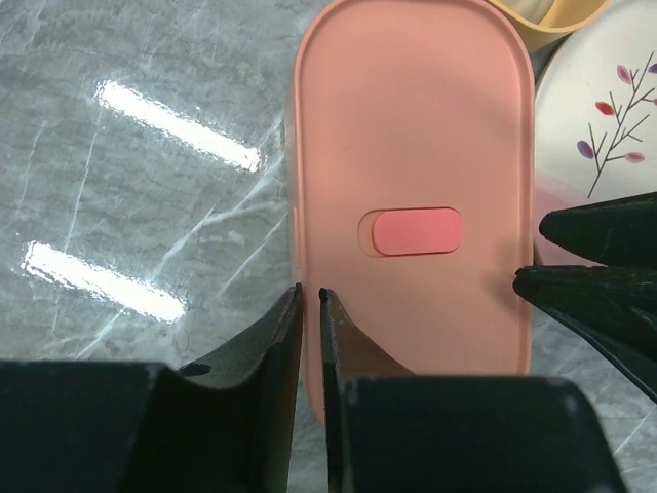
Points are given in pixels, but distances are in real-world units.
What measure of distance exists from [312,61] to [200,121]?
0.070 m

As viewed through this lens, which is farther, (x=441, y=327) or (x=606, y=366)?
(x=606, y=366)

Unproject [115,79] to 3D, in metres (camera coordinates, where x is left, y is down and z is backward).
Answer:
(0.097, -0.078, -0.183)

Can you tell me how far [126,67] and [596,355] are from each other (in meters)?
0.309

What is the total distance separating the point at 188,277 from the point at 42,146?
87mm

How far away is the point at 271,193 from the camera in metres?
0.201

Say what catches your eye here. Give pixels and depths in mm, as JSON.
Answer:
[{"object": "pink oval lunch box", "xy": [411, 154], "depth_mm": 161}]

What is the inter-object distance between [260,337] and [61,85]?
163mm

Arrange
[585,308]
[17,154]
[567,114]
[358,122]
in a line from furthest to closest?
[567,114], [17,154], [358,122], [585,308]

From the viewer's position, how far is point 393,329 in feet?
0.548

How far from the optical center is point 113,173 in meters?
0.186

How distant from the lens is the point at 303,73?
149 millimetres

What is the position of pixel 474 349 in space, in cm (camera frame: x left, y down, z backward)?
(-6.5, 4.4, -17.6)

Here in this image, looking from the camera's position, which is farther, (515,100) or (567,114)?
(567,114)

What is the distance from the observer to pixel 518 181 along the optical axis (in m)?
0.173

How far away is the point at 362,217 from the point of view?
0.524 feet

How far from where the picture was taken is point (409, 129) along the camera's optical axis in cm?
16.0

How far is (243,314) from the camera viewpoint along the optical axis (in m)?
0.203
